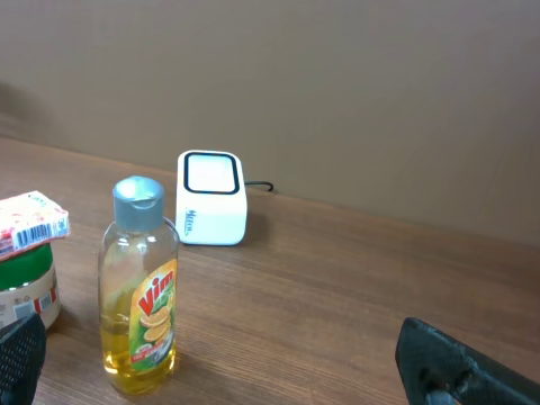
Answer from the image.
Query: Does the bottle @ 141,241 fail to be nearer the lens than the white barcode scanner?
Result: No
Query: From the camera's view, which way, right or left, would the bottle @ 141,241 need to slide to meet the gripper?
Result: Right
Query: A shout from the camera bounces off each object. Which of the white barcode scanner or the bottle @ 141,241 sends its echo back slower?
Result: The white barcode scanner
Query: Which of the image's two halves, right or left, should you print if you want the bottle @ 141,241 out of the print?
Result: Right
